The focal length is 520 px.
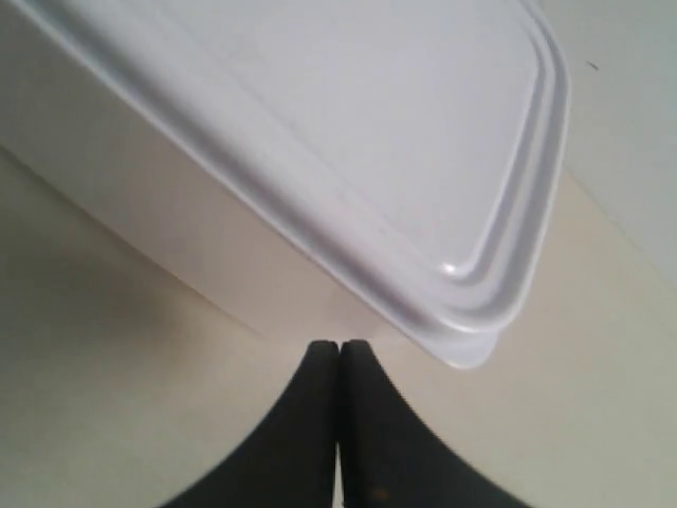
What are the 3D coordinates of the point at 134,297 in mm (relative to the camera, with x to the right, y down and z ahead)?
(-52, 16, 136)

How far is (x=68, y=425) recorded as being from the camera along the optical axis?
118mm

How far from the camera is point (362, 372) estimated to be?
0.324 ft

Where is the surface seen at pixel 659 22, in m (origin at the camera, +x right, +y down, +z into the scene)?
(0.132, -0.087, 0.215)

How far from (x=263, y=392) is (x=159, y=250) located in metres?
0.05

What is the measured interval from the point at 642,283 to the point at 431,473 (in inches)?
11.24

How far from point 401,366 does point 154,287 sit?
0.09 m

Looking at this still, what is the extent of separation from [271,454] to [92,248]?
86 millimetres

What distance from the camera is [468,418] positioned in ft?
0.62

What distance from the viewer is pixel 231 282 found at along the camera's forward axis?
0.15 m

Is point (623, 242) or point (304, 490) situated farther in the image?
point (623, 242)

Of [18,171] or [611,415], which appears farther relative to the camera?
[611,415]

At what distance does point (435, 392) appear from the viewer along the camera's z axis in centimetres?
18.5

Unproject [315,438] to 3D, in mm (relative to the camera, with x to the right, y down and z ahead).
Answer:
(-3, 30, 77)

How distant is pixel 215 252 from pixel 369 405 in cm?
7.7

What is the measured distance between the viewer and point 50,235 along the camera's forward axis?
0.424 ft

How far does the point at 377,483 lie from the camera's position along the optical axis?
0.214ft

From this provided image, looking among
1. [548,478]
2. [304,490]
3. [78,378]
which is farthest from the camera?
[548,478]

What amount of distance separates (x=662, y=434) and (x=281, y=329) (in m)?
0.22

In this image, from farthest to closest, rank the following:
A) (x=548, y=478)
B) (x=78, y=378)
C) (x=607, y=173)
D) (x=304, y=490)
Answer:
(x=607, y=173) → (x=548, y=478) → (x=78, y=378) → (x=304, y=490)

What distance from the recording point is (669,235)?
0.29m

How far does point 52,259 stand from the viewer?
5.03 inches
